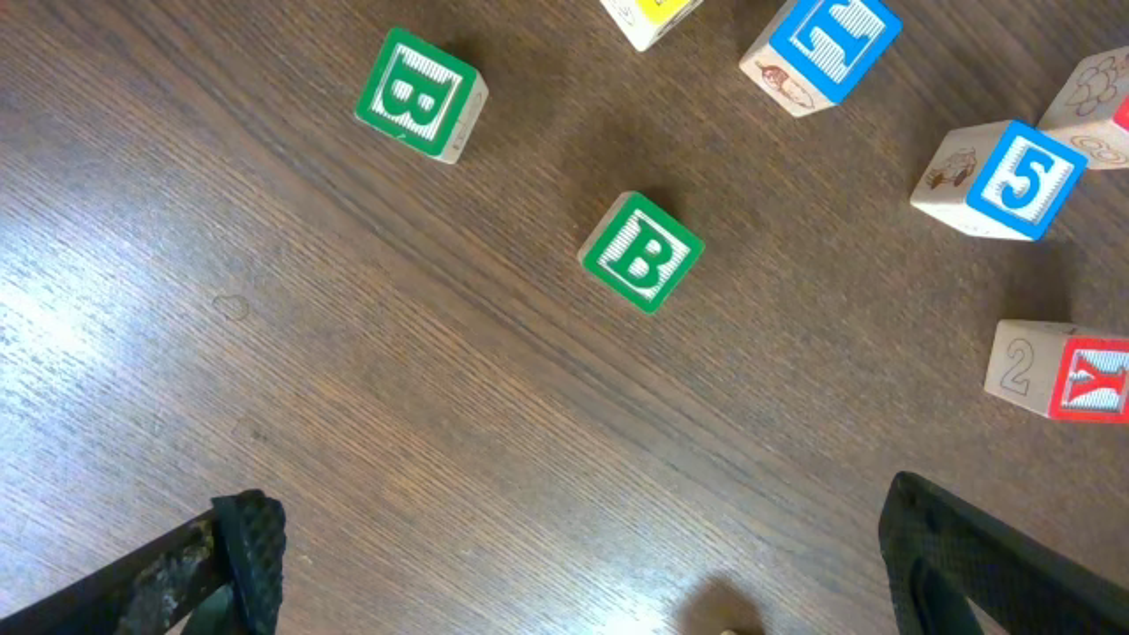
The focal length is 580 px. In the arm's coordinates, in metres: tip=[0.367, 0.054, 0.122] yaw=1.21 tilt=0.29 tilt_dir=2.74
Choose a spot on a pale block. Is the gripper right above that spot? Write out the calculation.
Pale block: pixel (1001, 175)
Where the gripper would land: (558, 347)
Error right in the image ≈ 0.142 m
Error up in the image ≈ 0.065 m
Image right, in the arm's axes = (cos(yaw), sin(yaw)) = (cos(1.21), sin(1.21)) = (0.353, 0.936)
Image up, in the arm's axes = (-sin(yaw), cos(yaw)) = (-0.936, 0.353)
Move = error right × image right + error up × image up = 0.142 × (0.353, 0.936) + 0.065 × (-0.936, 0.353) = (-0.011, 0.156) m
Goal = tip + move = (0.367, 0.054) + (-0.011, 0.156) = (0.356, 0.210) m
Length of the move = √((-0.011)² + 0.156²) = 0.156 m
Lined up (within 0.02 m)? 0.156 ≥ 0.02, so no
